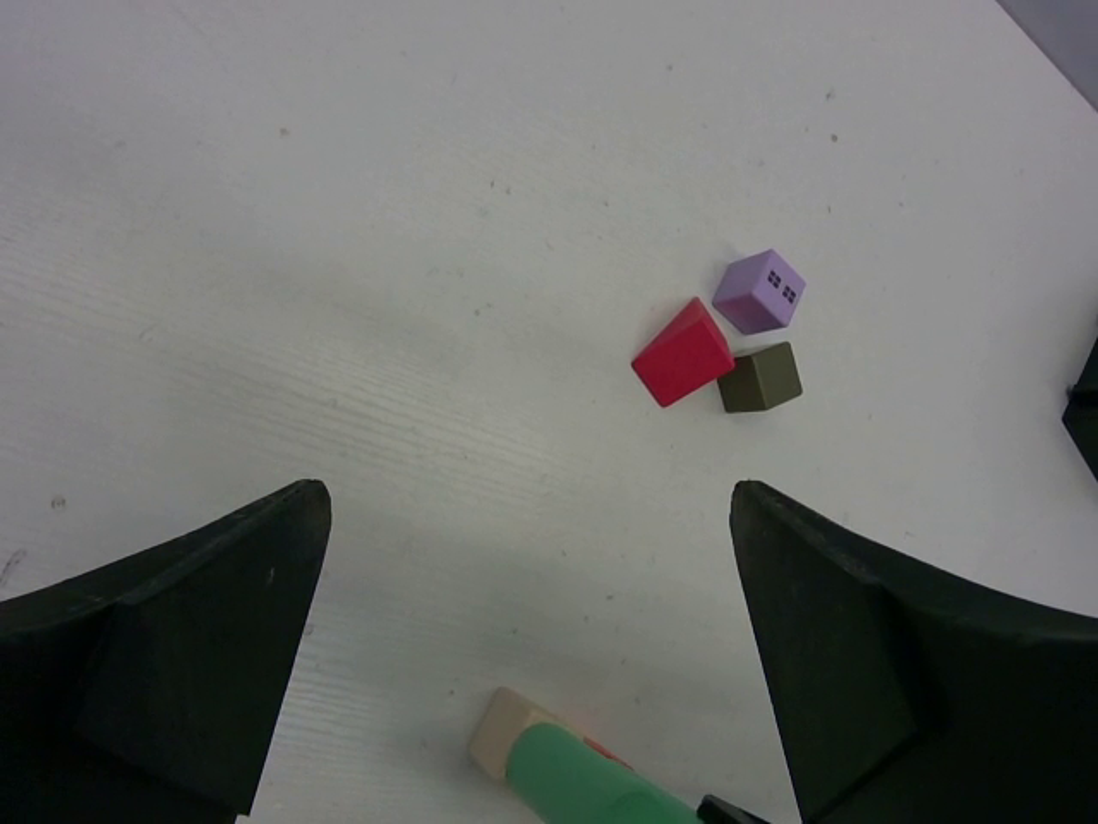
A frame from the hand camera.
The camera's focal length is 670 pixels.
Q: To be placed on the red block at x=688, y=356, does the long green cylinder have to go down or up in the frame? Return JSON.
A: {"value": "up"}
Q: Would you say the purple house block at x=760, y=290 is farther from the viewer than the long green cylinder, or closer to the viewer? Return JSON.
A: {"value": "farther"}
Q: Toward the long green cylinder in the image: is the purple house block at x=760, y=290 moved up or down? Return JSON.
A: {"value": "down"}
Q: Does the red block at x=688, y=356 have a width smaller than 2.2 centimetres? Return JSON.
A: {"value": false}
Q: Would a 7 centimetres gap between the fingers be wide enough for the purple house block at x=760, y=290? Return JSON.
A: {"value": true}
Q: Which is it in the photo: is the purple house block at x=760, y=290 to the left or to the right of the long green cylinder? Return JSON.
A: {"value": "right"}
